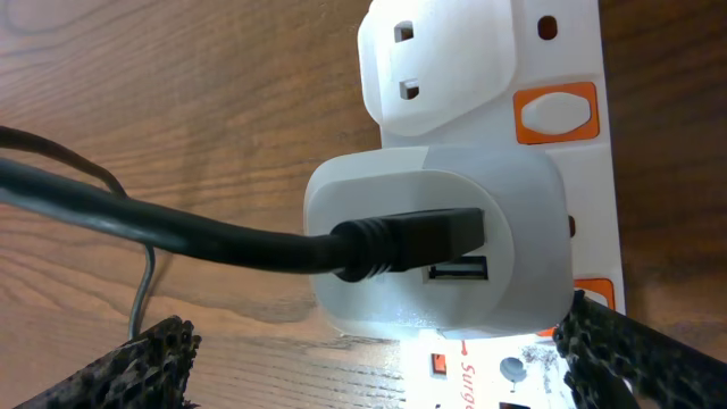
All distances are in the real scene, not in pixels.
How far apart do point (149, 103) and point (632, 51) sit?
23.8 cm

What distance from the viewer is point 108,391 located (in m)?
0.064

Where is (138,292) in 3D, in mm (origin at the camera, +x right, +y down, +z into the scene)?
(-142, 57, 234)

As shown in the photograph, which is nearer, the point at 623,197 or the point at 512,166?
the point at 512,166

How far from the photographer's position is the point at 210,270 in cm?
20.4

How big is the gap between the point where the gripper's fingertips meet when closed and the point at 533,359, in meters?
0.053

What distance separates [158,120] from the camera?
218 millimetres

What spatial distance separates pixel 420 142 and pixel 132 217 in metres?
0.089

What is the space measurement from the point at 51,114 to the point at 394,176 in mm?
316

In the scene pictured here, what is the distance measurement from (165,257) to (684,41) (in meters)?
0.254

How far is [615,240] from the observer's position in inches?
3.93

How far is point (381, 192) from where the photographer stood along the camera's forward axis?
0.088 meters

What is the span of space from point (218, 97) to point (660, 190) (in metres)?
0.192

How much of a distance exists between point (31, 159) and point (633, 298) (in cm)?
40.1

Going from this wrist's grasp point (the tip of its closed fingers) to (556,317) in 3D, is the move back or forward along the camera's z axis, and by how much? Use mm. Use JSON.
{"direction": "back", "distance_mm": 17}

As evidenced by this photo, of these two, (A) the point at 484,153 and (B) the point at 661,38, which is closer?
(A) the point at 484,153

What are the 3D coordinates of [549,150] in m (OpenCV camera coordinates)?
(0.052, -0.014, 0.101)

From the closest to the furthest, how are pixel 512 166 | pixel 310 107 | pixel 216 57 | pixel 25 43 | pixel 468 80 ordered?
1. pixel 512 166
2. pixel 468 80
3. pixel 310 107
4. pixel 216 57
5. pixel 25 43

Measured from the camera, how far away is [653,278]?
0.111 meters

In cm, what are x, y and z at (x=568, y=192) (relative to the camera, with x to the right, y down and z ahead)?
(5.7, -0.3, 10.0)

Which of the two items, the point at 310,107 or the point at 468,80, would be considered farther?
the point at 310,107

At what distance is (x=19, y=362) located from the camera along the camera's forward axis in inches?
12.95

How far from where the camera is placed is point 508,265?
0.076m

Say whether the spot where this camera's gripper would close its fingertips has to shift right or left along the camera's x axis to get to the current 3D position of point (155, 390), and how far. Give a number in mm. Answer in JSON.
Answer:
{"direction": "left", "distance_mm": 44}

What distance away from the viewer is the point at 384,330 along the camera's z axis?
0.093 m

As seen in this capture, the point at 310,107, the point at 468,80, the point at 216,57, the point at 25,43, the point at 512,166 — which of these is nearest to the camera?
the point at 512,166

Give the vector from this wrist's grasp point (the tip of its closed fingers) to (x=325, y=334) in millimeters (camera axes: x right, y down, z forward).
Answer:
(-16, 26, 75)
